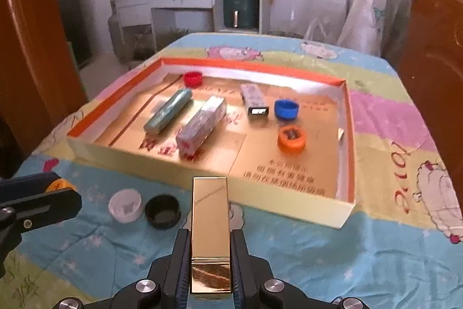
### For this photo, is the gold bar at 211,235 or the cartoon-print quilt at 399,253 closer to the camera?
The gold bar

### From this vantage point, how far off is the shallow orange-rimmed box at 310,207? Roughly is fine.
Approximately 19 cm

### I'm wondering whether the gold bar at 211,235 is less wide than 4 cm. True or false?
True

